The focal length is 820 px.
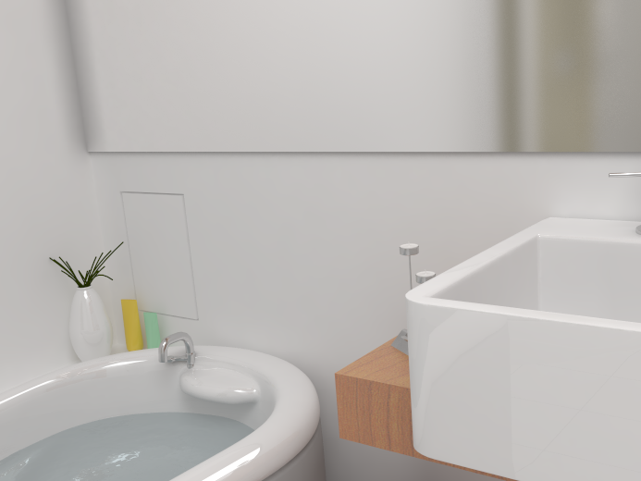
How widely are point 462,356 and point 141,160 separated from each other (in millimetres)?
1306

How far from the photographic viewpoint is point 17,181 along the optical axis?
2049mm

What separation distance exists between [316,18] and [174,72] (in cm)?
44

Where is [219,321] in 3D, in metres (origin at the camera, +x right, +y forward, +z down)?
(-0.26, 2.07, 0.21)

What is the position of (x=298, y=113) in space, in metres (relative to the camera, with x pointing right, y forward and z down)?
(-0.05, 1.77, -0.27)

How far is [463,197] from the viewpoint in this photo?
1.59 metres

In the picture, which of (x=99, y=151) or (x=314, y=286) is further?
(x=99, y=151)

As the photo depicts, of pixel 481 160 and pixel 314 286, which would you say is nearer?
pixel 481 160

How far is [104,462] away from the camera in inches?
68.4

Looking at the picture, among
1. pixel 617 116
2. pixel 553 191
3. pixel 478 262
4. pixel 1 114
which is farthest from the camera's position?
pixel 1 114

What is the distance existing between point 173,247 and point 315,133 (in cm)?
57

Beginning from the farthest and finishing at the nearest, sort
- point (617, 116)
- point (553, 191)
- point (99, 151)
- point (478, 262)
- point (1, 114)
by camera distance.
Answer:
point (99, 151)
point (1, 114)
point (553, 191)
point (617, 116)
point (478, 262)

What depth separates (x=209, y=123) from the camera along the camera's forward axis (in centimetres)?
193

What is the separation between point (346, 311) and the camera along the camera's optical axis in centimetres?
183

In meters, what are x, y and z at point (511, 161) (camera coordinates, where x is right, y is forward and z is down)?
(0.35, 1.52, -0.14)

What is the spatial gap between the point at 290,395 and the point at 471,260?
1.98 feet

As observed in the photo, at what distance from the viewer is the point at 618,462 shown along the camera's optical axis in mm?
940

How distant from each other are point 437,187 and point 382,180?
0.13 meters

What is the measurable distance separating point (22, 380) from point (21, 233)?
382 millimetres

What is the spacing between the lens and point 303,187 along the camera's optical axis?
182 cm

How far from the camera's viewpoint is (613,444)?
3.08 feet

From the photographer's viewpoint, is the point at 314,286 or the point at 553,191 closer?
the point at 553,191

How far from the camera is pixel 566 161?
4.79ft
